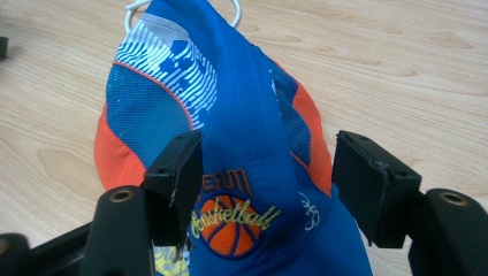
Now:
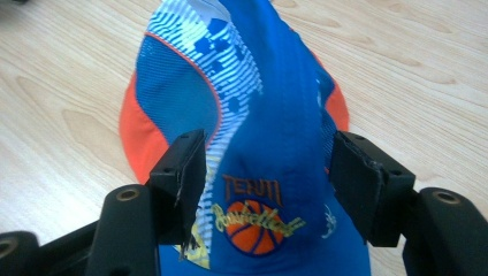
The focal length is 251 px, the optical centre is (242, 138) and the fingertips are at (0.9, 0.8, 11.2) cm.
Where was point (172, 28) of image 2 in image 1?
[137, 55]
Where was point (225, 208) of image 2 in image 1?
[198, 211]
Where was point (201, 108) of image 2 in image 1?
[173, 126]
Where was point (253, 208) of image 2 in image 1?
[225, 204]
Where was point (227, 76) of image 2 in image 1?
[194, 91]
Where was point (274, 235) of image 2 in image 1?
[251, 229]
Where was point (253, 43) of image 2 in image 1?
[210, 52]
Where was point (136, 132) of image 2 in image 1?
[111, 158]
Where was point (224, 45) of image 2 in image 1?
[187, 63]
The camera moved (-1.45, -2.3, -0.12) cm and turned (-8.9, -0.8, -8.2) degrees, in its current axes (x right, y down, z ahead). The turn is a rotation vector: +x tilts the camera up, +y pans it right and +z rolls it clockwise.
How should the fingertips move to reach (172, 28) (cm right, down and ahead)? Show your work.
Same point in image 1: (137, 55)
Lens distortion: small
With the camera's turn undone = (137, 55) rotated by (8.9, 0.8, 8.2) degrees = (150, -6)
Disparity in y = -6 - 28 = -34 px
Pixels from centre = -6 - 138 = -144 px
Depth = (focal length × move down - pixels from centre × move ahead) / disparity = (251 × (-2.3) - (-144) × (-0.12)) / (-34) = (-577.3 - 17.28) / (-34) = -594.58 / (-34) = 17.5 cm
Right of the camera ≈ -5.0 cm
Down from the camera ≈ -7.8 cm
Offset = (right, down, depth) - fingertips = (-5.0, -7.8, 17.5) - (0.9, 0.8, 11.2) = (-5.9, -8.6, 6.3) cm
Is that point where the fingertips would close? no
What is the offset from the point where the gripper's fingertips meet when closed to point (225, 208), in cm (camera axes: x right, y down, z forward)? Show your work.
Same point in image 1: (198, 211)
Lens distortion: small
With the camera's turn undone = (198, 211) rotated by (8.9, 0.8, 8.2) degrees = (196, 164)
Disparity in y = 164 - 208 = -44 px
Pixels from centre = 164 - 138 = 26 px
Depth = (focal length × move down - pixels from centre × move ahead) / disparity = (251 × (-2.3) - 26 × (-0.12)) / (-44) = (-577.3 - (-3.12)) / (-44) = -574.18 / (-44) = 13.0 cm
Right of the camera = (x - centre x) × depth / focal length = (225 - 242) × 13.0 / 251 = -0.9 cm
Down from the camera = (y - centre y) × depth / focal length = (208 - 138) × 13.0 / 251 = 3.6 cm
Offset = (right, down, depth) - fingertips = (-0.9, 3.6, 13.0) - (0.9, 0.8, 11.2) = (-1.8, 2.8, 1.8) cm
Is that point where the fingertips would close? no
